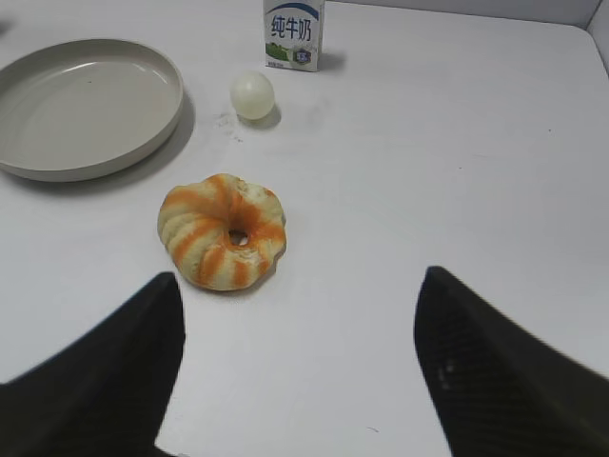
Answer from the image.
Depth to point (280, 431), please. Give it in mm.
315 millimeters.
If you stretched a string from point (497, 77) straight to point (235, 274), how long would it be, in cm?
That's roughly 38.2 centimeters.
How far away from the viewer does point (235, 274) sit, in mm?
364 millimeters from the camera.
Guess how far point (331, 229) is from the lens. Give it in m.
The depth is 0.413 meters.
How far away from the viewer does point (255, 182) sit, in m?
Maybe 0.450 meters.
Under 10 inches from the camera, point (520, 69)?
no
